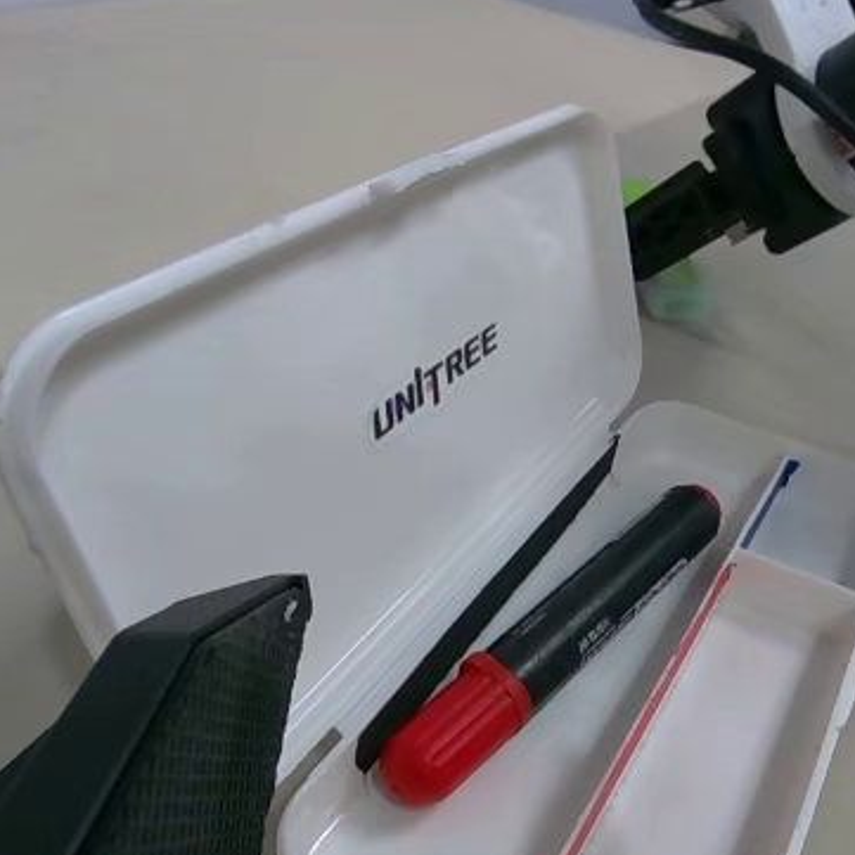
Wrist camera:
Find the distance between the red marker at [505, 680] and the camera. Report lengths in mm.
163 mm.
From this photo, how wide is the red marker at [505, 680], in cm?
1.4 cm.
